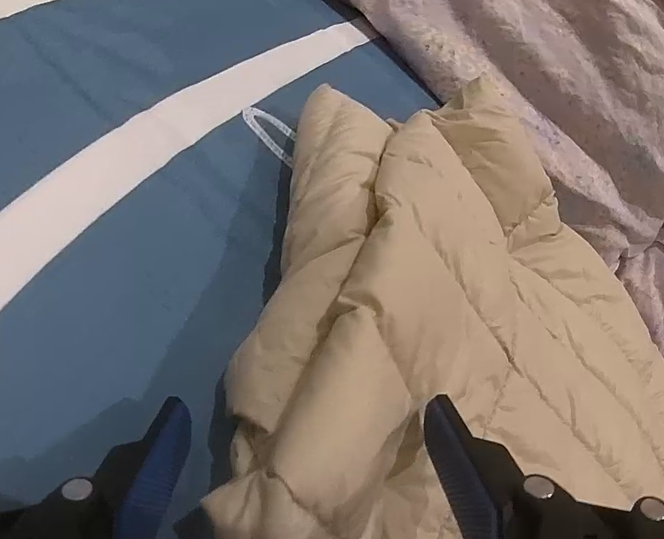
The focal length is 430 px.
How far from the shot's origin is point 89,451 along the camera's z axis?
10.7 centimetres

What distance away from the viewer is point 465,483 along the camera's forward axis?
0.084m

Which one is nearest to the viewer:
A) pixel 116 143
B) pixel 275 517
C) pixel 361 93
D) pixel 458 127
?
pixel 275 517

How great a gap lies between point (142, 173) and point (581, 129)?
0.416m

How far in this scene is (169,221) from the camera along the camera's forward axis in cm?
16.0

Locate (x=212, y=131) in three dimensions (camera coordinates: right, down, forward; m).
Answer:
(-0.057, -0.067, 0.194)

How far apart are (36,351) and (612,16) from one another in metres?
0.504

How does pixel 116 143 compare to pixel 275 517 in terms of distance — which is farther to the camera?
pixel 116 143

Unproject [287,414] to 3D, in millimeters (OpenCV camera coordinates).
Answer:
(-11, 38, 107)

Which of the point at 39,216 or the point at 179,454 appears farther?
the point at 39,216

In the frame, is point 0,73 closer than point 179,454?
No

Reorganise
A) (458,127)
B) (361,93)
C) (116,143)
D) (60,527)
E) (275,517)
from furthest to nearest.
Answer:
(361,93) > (458,127) > (116,143) > (275,517) > (60,527)

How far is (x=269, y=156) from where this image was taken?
0.687ft

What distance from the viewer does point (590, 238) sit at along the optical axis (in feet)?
1.388

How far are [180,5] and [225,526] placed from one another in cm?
27.8

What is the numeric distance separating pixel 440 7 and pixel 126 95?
1.011ft

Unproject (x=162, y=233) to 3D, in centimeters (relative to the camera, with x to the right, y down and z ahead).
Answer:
(-6.5, -1.5, 15.5)

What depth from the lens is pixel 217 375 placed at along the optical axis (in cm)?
14.5

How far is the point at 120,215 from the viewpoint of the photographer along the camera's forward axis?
0.147 metres

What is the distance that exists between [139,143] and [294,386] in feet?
0.407

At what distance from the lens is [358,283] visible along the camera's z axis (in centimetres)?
12.6

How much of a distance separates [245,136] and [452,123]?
107mm

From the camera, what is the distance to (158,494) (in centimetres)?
8.0
